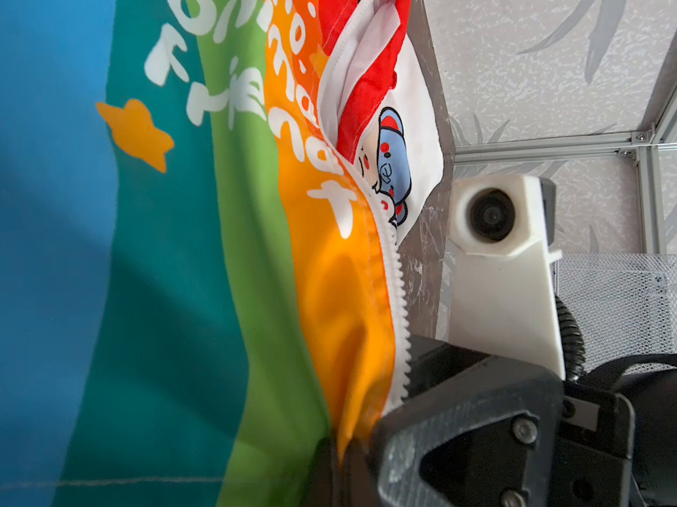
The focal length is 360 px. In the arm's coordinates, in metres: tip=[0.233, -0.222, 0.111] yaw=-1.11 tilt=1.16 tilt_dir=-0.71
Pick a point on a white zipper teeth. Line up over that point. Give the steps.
White zipper teeth: pixel (392, 257)
Where the gripper would land: (338, 461)
Gap right in the picture: about 0.045 m
Gap up in the picture: about 0.046 m
Picture right, in the arm's axes = (cos(yaw), sin(yaw)) = (cos(-1.11), sin(-1.11)) = (0.445, -0.896)
Picture up, in the arm's axes = (-sin(yaw), cos(yaw)) = (0.896, 0.445)
Move = gap right * picture right + gap up * picture up = 0.045 * (0.445, -0.896) + 0.046 * (0.896, 0.445) = (0.061, -0.020) m
Goal = tip + move = (0.233, -0.222) + (0.061, -0.020) = (0.294, -0.242) m
Distance to move = sqrt(0.061^2 + (-0.020)^2) = 0.064 m
Lined up before moving (within 0.02 m)? 0.064 >= 0.02, so no
